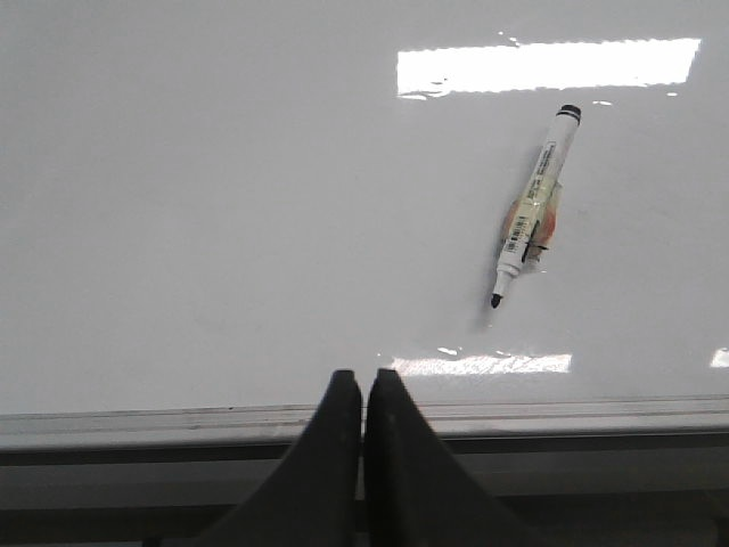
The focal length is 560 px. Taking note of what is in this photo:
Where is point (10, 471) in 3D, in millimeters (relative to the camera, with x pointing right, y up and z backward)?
(-201, -125, -321)

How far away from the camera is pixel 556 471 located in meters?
0.345

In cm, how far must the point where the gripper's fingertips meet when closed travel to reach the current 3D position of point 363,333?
21.9

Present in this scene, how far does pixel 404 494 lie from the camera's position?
7.2cm

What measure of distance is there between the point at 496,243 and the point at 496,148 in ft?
0.214

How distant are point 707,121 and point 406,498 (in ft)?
1.319

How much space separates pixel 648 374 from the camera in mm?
336

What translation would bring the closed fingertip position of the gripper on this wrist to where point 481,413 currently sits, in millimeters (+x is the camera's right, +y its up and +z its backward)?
(68, -61, -210)

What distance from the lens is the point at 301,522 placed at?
0.065m

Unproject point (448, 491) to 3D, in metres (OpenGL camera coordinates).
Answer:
(0.011, -0.031, -0.073)

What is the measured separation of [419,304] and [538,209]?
0.299ft

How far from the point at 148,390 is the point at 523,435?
0.704 feet

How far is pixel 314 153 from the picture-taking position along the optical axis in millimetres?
365

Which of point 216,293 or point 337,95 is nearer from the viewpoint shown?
point 216,293

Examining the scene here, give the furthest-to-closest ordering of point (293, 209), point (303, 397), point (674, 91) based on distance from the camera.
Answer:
point (674, 91)
point (293, 209)
point (303, 397)

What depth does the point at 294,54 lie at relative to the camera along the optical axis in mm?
386

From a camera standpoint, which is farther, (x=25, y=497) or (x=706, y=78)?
(x=706, y=78)

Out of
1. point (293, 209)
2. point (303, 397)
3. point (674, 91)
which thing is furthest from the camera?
point (674, 91)

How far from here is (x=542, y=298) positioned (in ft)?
1.134

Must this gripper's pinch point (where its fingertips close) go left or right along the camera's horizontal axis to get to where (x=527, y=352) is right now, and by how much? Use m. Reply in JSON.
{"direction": "right", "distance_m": 0.098}

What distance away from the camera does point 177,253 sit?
1.124 feet

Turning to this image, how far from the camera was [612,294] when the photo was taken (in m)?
0.348

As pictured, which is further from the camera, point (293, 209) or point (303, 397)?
point (293, 209)

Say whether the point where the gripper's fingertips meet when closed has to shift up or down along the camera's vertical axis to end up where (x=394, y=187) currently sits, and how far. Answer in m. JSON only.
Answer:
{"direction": "up", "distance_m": 0.074}

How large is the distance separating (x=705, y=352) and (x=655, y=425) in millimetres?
56

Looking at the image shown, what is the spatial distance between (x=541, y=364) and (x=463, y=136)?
0.153 metres

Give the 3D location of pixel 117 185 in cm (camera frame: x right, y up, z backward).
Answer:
(-15.5, 4.1, -35.3)
